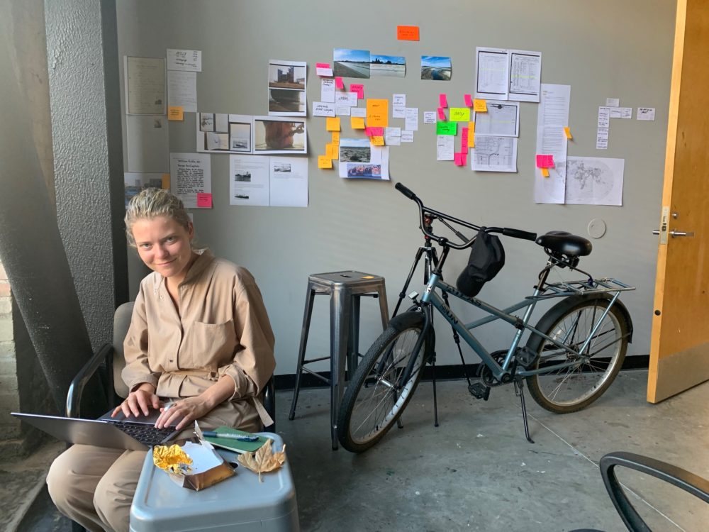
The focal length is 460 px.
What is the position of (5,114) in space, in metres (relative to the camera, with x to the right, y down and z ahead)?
(-1.09, -0.47, 1.43)

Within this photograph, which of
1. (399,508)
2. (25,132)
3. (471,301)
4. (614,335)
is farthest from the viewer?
(614,335)

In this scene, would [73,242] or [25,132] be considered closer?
[25,132]

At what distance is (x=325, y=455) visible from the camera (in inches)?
83.6

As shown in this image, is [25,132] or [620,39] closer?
[25,132]

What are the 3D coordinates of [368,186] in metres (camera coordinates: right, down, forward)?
(0.08, -0.48, 2.75)

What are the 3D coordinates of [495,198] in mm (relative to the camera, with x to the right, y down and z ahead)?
(901, -434, 2918)

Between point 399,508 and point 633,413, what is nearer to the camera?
point 399,508

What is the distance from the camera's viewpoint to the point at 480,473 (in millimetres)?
1991

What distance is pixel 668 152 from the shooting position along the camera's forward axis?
8.18 feet

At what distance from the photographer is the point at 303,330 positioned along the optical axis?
2406 millimetres

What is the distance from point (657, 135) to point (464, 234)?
5.06 ft

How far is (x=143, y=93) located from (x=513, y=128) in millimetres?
2174

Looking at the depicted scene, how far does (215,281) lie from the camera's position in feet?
4.85

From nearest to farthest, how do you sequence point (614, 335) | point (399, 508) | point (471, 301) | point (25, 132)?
1. point (25, 132)
2. point (399, 508)
3. point (471, 301)
4. point (614, 335)

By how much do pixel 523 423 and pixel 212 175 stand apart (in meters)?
2.17

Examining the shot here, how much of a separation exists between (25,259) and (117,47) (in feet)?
4.00

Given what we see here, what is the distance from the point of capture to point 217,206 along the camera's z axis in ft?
8.49

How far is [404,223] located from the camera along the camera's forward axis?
2818 millimetres

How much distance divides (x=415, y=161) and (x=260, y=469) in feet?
7.09

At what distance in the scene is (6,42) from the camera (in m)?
1.49

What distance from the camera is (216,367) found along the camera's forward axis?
4.82ft

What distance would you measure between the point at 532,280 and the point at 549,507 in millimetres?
1568
